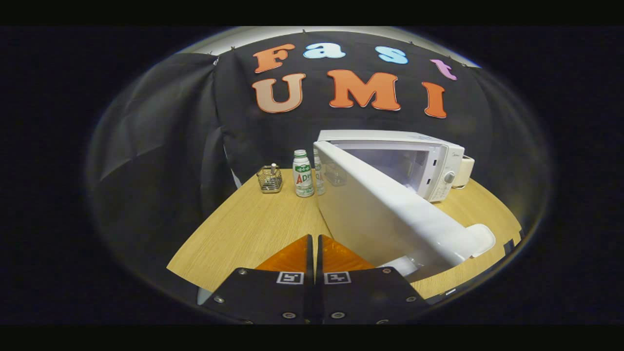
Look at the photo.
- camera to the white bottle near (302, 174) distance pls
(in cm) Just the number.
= 51.0
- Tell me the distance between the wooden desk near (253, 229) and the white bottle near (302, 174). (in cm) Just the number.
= 24.7
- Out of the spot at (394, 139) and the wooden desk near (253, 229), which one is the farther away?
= wooden desk near (253, 229)
